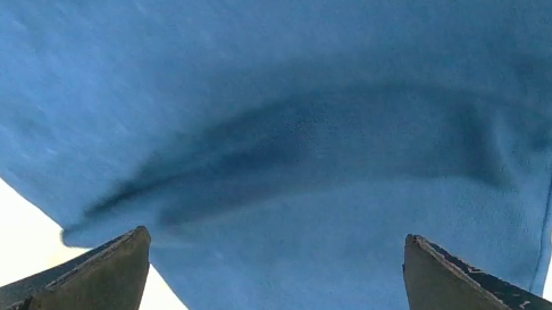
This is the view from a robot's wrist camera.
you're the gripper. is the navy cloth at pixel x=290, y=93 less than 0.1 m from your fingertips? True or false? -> true
